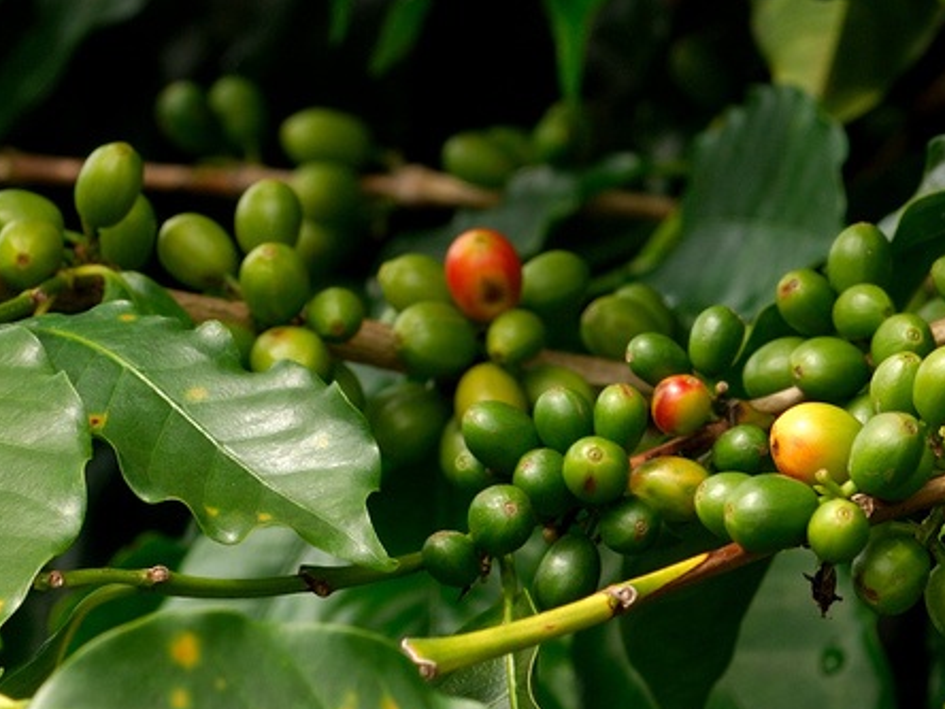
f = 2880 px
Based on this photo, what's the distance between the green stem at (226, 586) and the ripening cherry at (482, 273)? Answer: around 4.0 inches
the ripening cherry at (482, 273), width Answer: around 0.6 inches
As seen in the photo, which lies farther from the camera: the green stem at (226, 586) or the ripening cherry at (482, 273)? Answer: the ripening cherry
